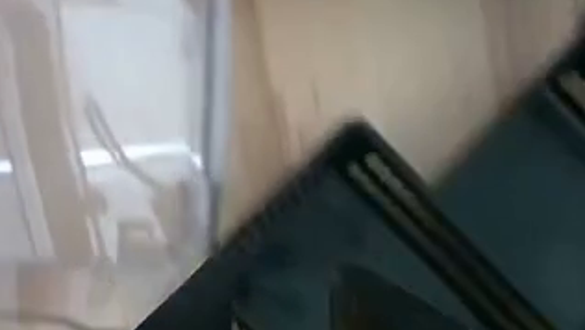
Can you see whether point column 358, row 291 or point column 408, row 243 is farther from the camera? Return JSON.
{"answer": "point column 408, row 243"}

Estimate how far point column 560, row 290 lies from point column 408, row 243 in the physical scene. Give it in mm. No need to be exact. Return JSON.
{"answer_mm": 85}

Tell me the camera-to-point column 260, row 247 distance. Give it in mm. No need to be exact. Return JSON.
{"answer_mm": 290}

